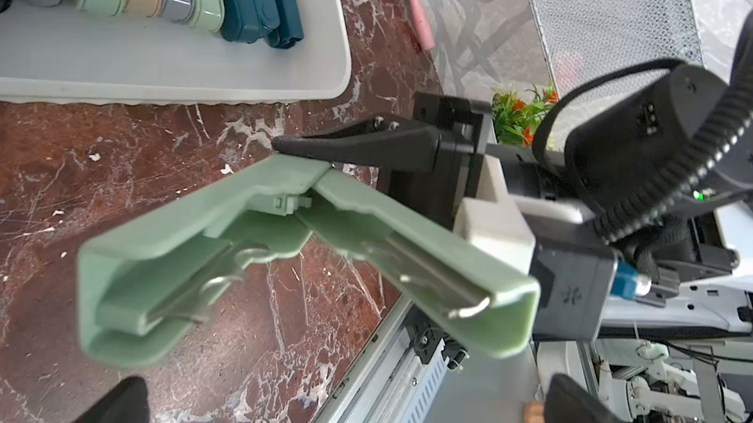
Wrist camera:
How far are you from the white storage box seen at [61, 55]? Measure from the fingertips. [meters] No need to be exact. 0.29 m
